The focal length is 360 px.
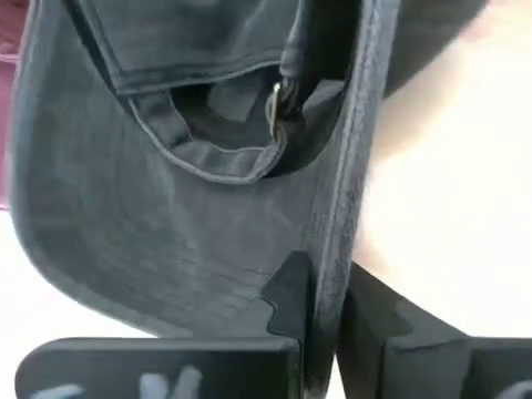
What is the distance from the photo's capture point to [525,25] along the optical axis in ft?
0.464

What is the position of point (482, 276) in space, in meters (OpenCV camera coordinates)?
(0.081, 0.029, 0.129)

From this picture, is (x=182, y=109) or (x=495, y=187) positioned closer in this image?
(x=495, y=187)

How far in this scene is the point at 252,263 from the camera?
145mm

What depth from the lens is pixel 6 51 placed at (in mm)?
208

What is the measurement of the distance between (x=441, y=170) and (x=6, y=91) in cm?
23.1

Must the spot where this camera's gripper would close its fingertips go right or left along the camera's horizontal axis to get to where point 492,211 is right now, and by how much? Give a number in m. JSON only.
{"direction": "right", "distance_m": 0.071}

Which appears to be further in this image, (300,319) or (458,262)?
(458,262)

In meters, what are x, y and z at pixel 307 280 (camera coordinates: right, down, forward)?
(0.010, 0.019, 0.083)

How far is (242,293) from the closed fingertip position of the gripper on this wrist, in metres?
0.045

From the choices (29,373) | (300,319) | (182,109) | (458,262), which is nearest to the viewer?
(29,373)

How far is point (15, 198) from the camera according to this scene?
123 mm

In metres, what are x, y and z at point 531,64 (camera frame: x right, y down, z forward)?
(0.107, -0.054, 0.138)

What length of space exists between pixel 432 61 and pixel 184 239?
129mm

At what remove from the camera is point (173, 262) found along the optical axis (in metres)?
0.151

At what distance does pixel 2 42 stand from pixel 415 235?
242 millimetres

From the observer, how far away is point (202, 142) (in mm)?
155

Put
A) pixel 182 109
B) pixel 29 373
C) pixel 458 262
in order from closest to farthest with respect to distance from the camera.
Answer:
1. pixel 29 373
2. pixel 458 262
3. pixel 182 109

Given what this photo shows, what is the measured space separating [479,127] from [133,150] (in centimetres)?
14.1

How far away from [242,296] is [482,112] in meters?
0.121

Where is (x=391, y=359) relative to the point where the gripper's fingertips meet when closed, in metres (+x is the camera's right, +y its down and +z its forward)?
(0.004, 0.006, -0.054)

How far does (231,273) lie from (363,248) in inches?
2.13

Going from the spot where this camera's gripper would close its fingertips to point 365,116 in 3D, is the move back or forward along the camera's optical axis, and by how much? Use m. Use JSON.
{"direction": "back", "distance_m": 0.040}

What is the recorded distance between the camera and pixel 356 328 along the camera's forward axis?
0.235 ft

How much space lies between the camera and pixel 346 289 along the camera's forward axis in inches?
3.02

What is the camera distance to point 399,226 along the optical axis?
5.49 inches
